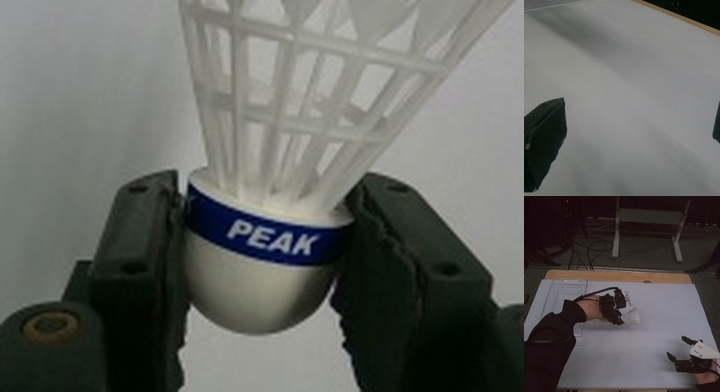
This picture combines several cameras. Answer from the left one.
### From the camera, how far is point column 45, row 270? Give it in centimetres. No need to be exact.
It's 23 cm away.

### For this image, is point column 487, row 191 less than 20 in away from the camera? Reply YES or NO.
YES

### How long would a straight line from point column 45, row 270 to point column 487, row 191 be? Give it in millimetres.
Best guess: 167 mm.

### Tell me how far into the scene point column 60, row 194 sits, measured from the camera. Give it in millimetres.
The camera is 230 mm from point column 60, row 194.

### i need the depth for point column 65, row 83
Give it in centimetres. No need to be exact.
It's roughly 23 cm from the lens.

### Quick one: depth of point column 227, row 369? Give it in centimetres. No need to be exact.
Its depth is about 23 cm.

